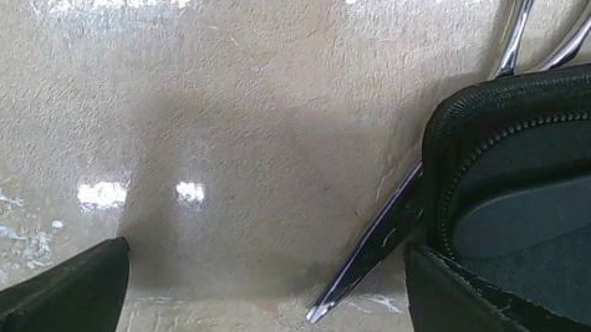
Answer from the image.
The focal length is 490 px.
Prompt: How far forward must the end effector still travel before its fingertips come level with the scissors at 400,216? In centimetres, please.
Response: 0.7 centimetres.

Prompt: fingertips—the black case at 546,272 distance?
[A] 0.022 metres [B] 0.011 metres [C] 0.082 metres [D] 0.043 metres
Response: C

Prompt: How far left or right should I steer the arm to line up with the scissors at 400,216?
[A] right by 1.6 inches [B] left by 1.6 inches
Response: A

